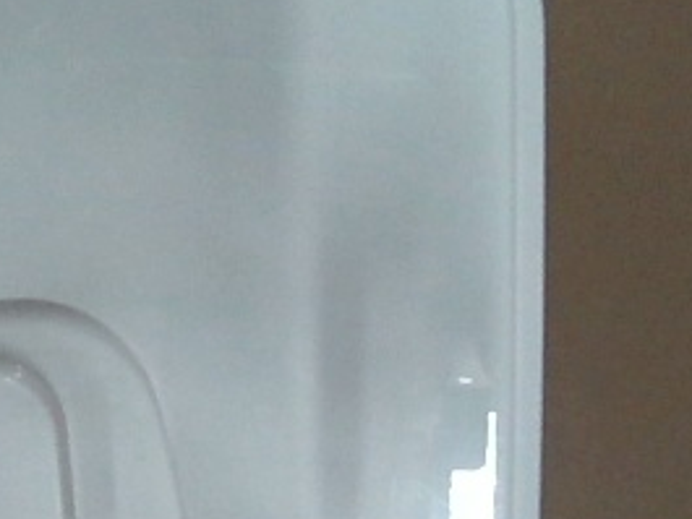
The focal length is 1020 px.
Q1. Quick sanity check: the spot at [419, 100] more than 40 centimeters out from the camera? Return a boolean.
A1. False

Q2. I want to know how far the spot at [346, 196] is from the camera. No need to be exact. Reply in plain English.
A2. Looking through the camera, the spot at [346, 196] is about 19 centimeters away.

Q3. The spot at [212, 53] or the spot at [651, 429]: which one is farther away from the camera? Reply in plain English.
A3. From the camera's viewpoint, the farther of the spot at [212, 53] and the spot at [651, 429] is the spot at [651, 429].

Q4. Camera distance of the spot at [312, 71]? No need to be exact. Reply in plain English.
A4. The spot at [312, 71] lies at roughly 19 centimeters from the camera.

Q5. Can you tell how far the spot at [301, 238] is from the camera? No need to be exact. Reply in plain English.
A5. The estimated depth of the spot at [301, 238] from the camera is 19 centimeters.

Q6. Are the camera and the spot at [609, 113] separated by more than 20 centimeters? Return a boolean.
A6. True

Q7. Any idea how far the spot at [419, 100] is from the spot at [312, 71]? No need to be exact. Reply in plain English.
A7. Measured in 3D, the distance from the spot at [419, 100] to the spot at [312, 71] is 2 centimeters.

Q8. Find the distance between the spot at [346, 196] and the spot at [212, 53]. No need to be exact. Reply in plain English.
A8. The distance separating the spot at [346, 196] and the spot at [212, 53] is roughly 3 centimeters.

